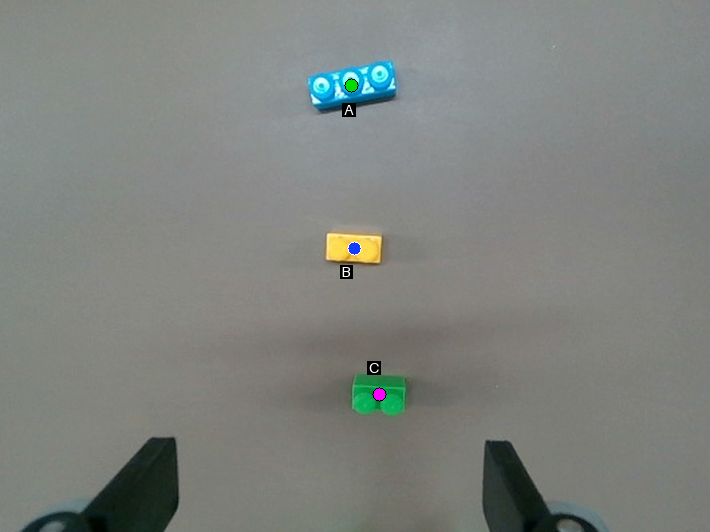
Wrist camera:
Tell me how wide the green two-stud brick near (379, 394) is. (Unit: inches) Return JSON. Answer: {"value_in": 1.7}
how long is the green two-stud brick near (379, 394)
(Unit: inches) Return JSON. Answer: {"value_in": 2.6}
